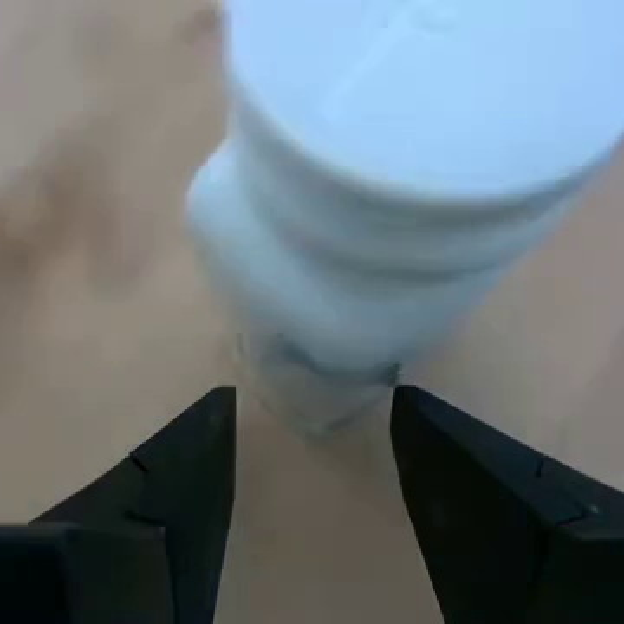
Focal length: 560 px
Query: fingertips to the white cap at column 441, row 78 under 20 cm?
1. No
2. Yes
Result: 2.
